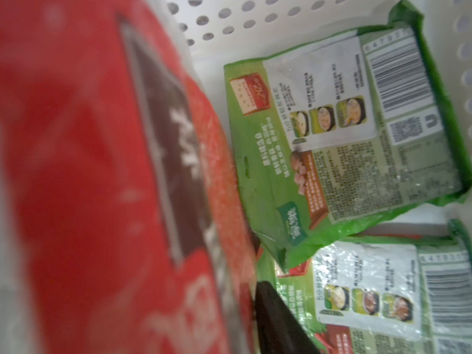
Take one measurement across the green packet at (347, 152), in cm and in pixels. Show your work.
Actual size ≈ 11.4 cm
Edges: (308, 43), (374, 224)
Apparent size = √((374 − 308)² + (224 − 43)²) = 193 px
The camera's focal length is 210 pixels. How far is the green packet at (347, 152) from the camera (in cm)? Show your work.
Depth = focal length × actual size ÷ apparent size = 210 × 11.4 ÷ 193 = 12.4 cm
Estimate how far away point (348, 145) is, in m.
0.130
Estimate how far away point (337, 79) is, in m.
0.133
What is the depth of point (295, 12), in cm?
13.0
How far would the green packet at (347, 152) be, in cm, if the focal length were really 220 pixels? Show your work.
Depth = focal length × actual size ÷ apparent size = 220 × 11.4 ÷ 193 = 13.0 cm
